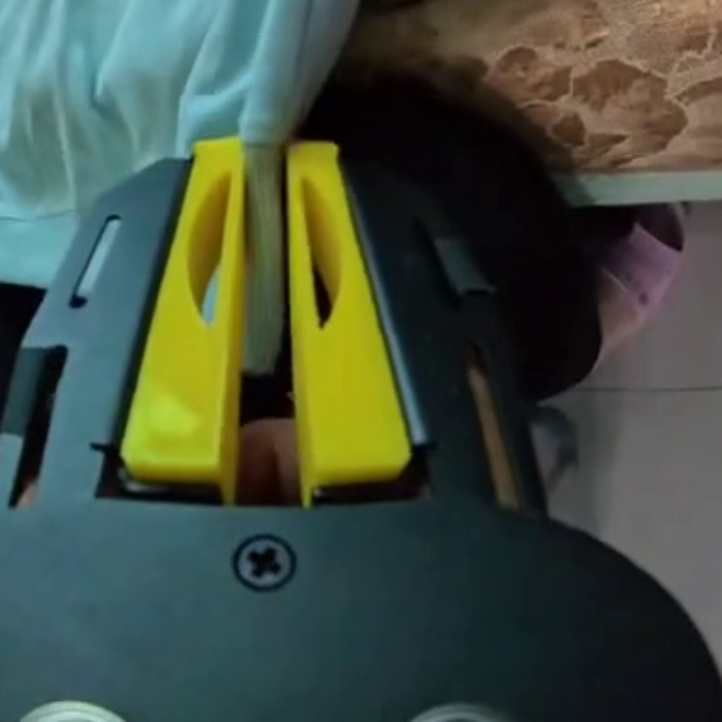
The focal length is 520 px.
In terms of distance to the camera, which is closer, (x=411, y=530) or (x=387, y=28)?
(x=411, y=530)

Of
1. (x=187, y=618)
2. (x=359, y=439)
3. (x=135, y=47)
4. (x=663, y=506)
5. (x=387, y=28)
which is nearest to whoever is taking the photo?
(x=187, y=618)

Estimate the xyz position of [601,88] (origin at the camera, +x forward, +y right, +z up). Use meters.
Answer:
(0.164, 0.092, 0.091)

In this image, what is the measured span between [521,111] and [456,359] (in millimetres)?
152

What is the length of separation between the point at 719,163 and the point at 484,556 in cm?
23.3

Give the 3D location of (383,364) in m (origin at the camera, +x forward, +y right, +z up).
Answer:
(0.078, 0.003, -0.001)

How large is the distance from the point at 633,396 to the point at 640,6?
525 mm

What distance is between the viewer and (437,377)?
0.253ft

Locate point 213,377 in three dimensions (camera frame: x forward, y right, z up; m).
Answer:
(0.073, -0.020, -0.003)

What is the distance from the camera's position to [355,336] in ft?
0.26

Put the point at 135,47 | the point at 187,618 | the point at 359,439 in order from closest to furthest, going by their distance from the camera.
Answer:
1. the point at 187,618
2. the point at 359,439
3. the point at 135,47

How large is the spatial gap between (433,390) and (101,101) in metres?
0.27

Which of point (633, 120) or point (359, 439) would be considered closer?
point (359, 439)

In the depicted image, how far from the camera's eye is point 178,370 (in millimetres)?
73

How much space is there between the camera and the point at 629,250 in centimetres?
51.1

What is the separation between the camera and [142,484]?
6.7 cm

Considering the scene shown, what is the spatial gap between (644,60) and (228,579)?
18.8 centimetres

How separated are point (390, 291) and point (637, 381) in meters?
0.58

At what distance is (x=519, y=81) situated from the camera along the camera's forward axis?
0.17 m

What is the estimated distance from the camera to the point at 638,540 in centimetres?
59.6

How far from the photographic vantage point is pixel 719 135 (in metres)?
0.17

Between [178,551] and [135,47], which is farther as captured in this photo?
[135,47]

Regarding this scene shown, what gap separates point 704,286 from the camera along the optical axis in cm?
52.3
